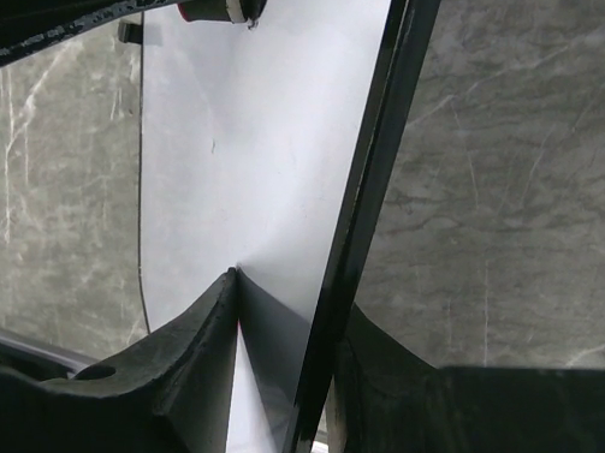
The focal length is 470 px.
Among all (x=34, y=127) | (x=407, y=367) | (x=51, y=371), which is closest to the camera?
(x=407, y=367)

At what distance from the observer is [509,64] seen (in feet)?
0.826

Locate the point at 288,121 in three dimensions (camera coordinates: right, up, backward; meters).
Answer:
(-0.004, 0.028, -0.125)

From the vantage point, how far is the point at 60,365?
0.525 metres

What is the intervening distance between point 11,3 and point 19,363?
0.566 meters

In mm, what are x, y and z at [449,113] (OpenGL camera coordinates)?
(84, 65, -272)

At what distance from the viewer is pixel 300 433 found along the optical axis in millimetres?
119

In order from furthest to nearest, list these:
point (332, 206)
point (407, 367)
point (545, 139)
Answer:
1. point (545, 139)
2. point (332, 206)
3. point (407, 367)

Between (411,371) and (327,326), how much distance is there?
0.028 m

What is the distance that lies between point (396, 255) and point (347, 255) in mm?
219

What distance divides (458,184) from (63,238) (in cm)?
37.5

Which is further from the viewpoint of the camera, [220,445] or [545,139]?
[545,139]

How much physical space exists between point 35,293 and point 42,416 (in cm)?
54.4

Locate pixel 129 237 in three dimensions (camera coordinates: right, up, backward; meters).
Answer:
(-0.154, -0.010, -0.418)

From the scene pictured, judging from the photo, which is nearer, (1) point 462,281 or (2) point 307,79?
(2) point 307,79

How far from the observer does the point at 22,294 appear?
52.2 cm

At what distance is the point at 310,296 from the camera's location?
0.111 metres

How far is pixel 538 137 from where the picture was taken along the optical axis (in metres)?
0.256

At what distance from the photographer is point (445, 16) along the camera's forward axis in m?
0.258

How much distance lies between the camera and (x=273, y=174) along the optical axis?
0.444ft

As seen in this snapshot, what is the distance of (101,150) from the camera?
1.316ft

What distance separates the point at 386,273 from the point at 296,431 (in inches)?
8.26

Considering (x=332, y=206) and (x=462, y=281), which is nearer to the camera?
(x=332, y=206)
